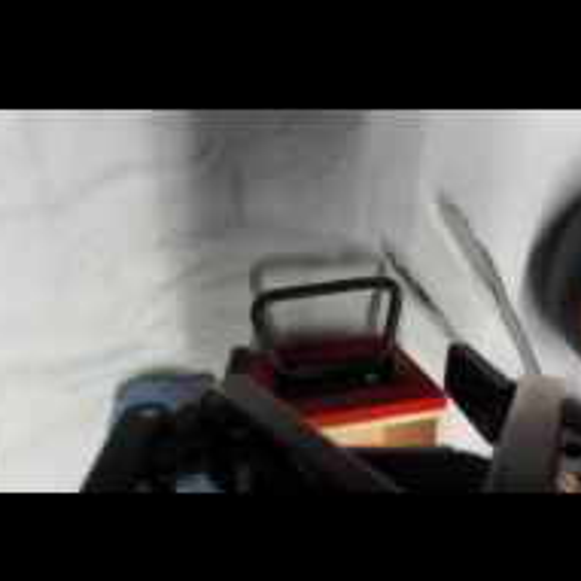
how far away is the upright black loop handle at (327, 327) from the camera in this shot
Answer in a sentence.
From where the picture was taken, the upright black loop handle at (327, 327) is about 29.6 centimetres away.
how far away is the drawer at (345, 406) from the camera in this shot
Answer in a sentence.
From where the picture was taken, the drawer at (345, 406) is about 22.3 centimetres away.
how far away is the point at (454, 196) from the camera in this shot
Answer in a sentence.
From where the picture was taken, the point at (454, 196) is about 28.1 centimetres away.
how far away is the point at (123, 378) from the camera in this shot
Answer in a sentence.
From where the picture was taken, the point at (123, 378) is about 28.0 centimetres away.
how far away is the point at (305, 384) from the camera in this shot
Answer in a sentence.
From where the picture was taken, the point at (305, 384) is about 23.8 centimetres away.
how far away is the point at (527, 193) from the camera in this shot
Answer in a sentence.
From where the picture was taken, the point at (527, 193) is about 29.0 centimetres away.
